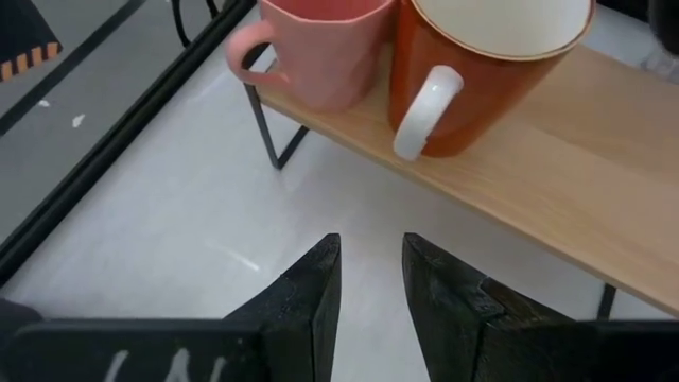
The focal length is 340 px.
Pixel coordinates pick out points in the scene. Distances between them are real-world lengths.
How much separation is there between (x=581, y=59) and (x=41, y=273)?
1.936ft

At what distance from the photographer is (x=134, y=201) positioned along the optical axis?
1.340 feet

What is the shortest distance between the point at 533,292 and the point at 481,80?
0.30m

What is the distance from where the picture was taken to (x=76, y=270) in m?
0.38

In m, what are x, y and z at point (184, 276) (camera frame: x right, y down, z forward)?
(-0.176, 0.091, 0.380)

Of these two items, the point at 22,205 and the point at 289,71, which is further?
the point at 22,205

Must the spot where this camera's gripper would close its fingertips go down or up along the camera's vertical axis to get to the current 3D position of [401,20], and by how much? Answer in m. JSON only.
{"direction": "up", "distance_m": 0.112}

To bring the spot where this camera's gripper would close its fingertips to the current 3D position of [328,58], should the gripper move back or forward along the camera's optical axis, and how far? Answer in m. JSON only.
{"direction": "forward", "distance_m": 0.099}

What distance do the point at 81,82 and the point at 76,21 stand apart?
0.37 meters

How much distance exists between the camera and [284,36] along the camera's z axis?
196mm

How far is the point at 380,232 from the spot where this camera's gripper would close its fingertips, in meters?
0.30

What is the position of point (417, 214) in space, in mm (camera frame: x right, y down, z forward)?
(90, 24, 411)

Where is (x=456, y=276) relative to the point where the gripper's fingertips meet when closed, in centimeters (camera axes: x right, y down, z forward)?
(1.5, -0.1, -3.5)

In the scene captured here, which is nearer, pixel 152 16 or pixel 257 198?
pixel 257 198

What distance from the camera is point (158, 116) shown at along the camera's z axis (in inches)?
17.56

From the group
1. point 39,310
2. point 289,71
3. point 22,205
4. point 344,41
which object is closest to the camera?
point 344,41

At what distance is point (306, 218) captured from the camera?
1.338 feet

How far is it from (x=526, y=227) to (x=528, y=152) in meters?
0.06

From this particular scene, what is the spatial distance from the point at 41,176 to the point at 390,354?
1602 mm

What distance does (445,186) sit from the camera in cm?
26.1

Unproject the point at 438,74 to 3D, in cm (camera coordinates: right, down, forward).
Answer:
(4.6, -5.8, 16.5)

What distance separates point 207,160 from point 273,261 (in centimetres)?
15.4

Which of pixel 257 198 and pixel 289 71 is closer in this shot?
pixel 289 71

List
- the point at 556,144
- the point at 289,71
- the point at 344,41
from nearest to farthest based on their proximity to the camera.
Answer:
the point at 344,41 → the point at 289,71 → the point at 556,144

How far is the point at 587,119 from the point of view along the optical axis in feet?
0.93

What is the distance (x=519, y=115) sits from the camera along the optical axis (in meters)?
0.28

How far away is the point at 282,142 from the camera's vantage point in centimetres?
43.5
